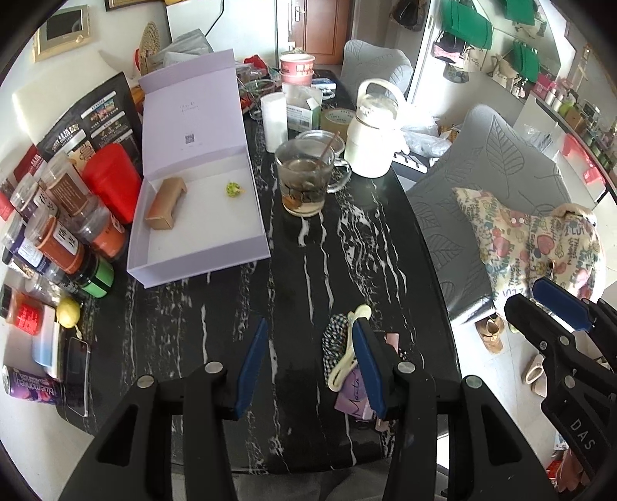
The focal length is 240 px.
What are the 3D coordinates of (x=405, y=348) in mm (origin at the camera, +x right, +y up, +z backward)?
(138, -124, -297)

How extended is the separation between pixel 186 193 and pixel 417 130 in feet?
6.29

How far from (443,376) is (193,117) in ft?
2.10

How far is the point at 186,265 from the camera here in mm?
313

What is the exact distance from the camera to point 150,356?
0.901 ft

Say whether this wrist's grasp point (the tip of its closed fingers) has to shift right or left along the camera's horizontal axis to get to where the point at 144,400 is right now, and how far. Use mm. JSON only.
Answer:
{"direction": "left", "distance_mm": 53}

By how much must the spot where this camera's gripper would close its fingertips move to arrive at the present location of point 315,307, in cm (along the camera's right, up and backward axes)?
(1.1, -3.0, -19.4)

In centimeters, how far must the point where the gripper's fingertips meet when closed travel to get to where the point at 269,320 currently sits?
19.5

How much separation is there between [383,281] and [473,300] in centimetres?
24.4

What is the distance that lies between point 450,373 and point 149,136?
2.297 ft

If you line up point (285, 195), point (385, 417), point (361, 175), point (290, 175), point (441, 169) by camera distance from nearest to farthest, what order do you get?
point (385, 417) < point (290, 175) < point (285, 195) < point (361, 175) < point (441, 169)

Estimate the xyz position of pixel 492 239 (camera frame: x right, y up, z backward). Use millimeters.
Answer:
(317, 36, -313)

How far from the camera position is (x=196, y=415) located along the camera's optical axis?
0.05m

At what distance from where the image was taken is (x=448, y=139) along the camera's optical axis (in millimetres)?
1512

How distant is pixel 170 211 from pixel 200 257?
0.13 m

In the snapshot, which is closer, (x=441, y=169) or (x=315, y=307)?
(x=315, y=307)

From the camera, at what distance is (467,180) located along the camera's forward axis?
43.5cm

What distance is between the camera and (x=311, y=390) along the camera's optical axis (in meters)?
0.27

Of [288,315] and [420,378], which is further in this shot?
[288,315]

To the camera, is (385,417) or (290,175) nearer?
(385,417)

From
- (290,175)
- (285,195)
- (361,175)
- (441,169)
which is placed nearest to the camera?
(290,175)

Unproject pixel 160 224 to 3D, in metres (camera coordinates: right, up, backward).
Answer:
(-0.260, 0.065, -0.358)

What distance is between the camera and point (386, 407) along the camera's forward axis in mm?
61

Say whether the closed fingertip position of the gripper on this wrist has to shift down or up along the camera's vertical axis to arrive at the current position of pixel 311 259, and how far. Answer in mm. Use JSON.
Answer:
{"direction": "up", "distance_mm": 36}

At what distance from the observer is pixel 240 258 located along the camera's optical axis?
343 millimetres

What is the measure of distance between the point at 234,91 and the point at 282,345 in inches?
19.38

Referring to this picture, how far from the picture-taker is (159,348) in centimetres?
28.3
